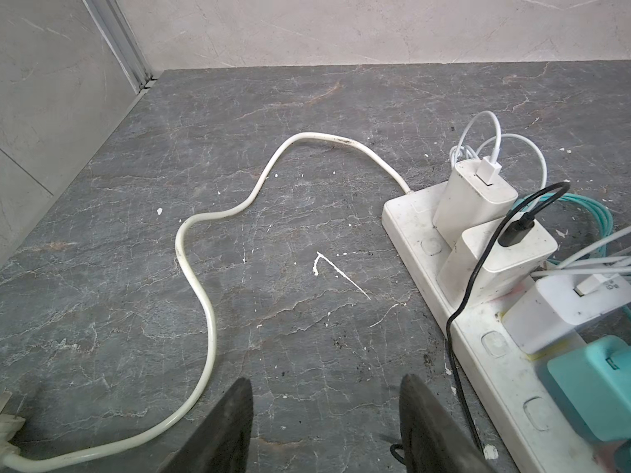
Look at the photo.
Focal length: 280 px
Centering the tool tip on the power strip calls for a sideways translation of 13.6 cm right.
The camera is separated from the power strip by 15.7 cm.
With respect to the fingers, the white charger at (552, 309) is located on the right.
In my own camera frame, to point at the power strip I have to go down.
